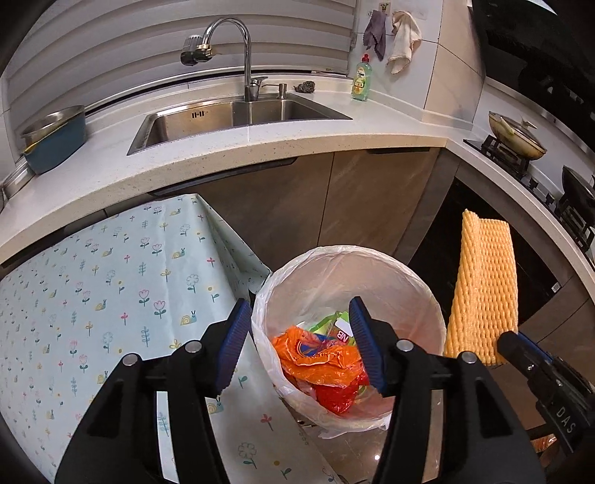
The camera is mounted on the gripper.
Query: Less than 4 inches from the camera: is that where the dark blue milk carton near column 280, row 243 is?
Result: No dark blue milk carton in view
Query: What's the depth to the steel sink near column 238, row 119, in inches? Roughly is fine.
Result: 29
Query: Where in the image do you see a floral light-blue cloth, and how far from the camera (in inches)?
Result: column 111, row 298, 8 inches
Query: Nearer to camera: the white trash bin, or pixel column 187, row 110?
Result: white trash bin
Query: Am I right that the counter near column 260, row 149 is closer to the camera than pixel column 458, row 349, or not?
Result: No
